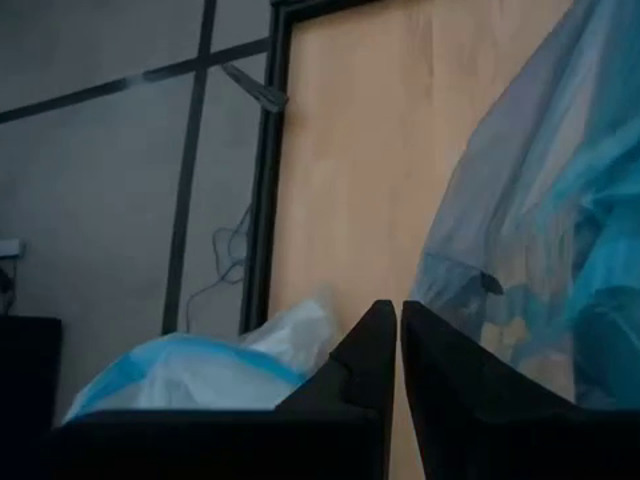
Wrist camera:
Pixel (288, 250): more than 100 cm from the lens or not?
no
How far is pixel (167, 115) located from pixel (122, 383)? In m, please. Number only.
1.697
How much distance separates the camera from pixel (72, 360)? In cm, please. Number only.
178.4
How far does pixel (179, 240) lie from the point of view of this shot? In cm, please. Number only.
168.2
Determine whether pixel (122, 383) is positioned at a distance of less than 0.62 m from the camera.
yes
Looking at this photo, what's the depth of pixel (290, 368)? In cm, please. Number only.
28.7
